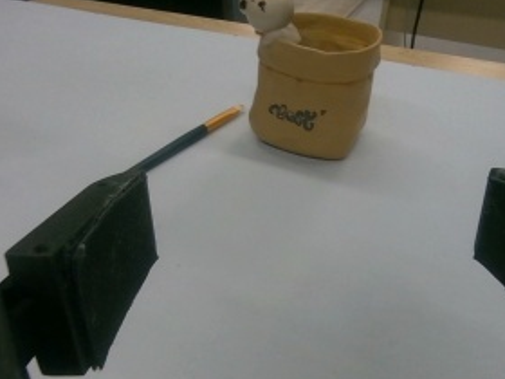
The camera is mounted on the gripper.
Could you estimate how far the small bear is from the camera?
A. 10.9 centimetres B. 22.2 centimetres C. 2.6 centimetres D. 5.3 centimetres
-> B
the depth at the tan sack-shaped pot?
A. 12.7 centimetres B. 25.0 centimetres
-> B
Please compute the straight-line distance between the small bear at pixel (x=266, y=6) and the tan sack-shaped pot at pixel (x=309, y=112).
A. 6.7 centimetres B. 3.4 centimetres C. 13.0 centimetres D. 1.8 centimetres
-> A
